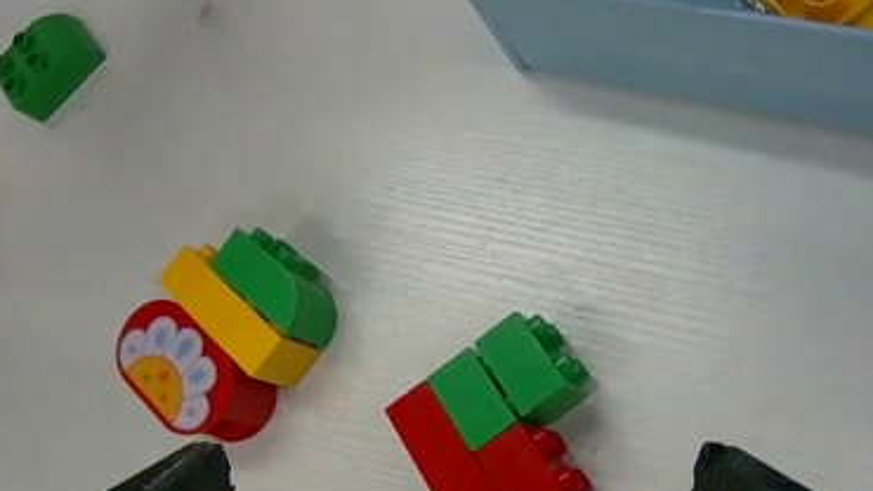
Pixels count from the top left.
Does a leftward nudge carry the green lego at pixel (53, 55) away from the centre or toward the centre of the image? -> away from the centre
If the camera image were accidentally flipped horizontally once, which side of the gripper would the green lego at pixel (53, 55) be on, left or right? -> right
